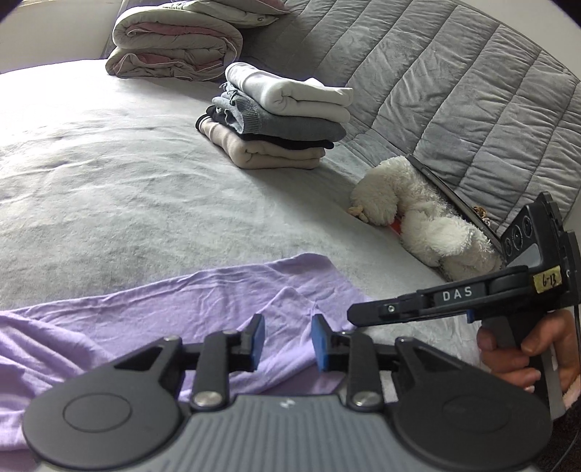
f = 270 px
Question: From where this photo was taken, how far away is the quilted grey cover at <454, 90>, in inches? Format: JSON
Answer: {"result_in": 19.1}

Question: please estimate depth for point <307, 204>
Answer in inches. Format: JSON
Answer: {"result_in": 15.3}

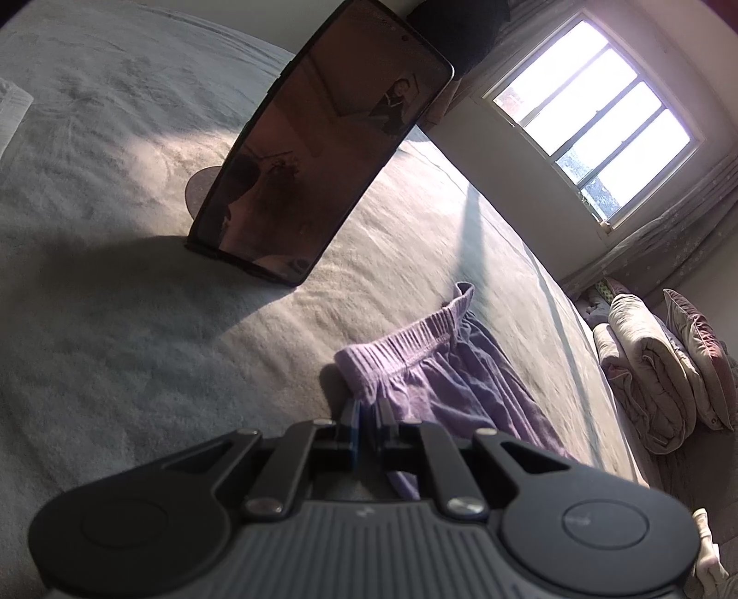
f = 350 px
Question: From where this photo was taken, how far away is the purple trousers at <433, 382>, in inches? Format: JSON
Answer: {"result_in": 8.3}

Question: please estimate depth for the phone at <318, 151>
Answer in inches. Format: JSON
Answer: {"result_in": 6.3}

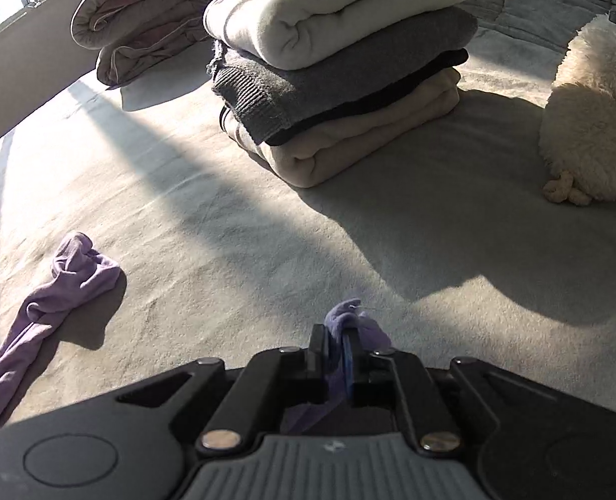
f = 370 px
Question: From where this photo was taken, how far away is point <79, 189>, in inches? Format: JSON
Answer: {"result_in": 16.6}

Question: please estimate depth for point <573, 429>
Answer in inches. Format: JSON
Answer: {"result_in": 2.0}

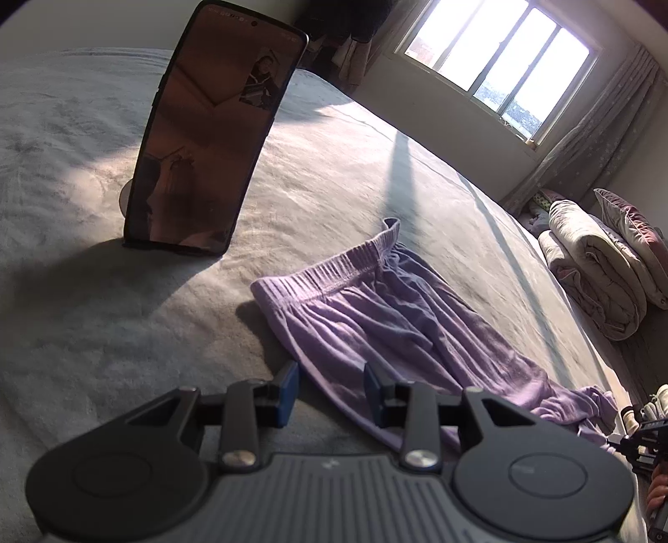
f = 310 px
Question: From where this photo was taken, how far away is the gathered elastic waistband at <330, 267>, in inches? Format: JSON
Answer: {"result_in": 9.1}

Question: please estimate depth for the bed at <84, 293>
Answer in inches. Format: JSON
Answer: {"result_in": 5.1}

